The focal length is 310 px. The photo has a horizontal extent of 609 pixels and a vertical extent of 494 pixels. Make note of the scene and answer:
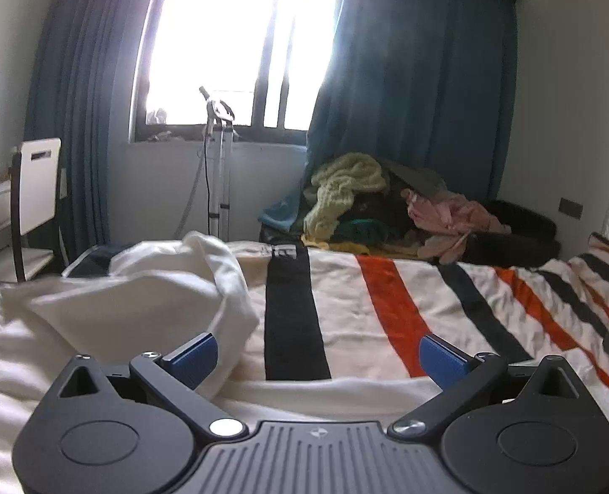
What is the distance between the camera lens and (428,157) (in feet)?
5.933

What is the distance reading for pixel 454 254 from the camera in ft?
4.338

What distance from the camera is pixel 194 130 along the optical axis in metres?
1.668

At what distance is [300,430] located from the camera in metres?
0.059

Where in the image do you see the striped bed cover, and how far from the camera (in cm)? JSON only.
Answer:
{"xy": [400, 305], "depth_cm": 61.6}

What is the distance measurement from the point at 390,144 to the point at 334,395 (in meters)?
1.654

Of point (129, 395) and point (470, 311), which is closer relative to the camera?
point (129, 395)

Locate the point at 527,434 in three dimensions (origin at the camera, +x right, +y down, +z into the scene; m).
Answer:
(0.048, 0.040, 0.046)

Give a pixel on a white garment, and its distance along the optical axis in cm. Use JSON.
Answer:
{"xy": [140, 288], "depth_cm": 36.7}

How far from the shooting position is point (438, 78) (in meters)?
1.622

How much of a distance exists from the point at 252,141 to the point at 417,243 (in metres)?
1.087

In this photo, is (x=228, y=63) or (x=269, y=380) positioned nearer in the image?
(x=269, y=380)

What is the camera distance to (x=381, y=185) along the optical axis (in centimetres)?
151.9

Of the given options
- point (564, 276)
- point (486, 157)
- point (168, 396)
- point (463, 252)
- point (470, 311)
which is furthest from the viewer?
point (486, 157)

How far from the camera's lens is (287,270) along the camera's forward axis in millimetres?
691

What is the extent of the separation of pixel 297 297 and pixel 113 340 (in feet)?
1.190

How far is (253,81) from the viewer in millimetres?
1706

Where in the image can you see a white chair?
[35,188]

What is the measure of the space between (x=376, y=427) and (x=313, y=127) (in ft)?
5.596

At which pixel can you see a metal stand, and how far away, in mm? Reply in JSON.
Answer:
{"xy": [220, 158], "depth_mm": 1604}

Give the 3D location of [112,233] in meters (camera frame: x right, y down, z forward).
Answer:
(-1.196, -0.098, 1.690)
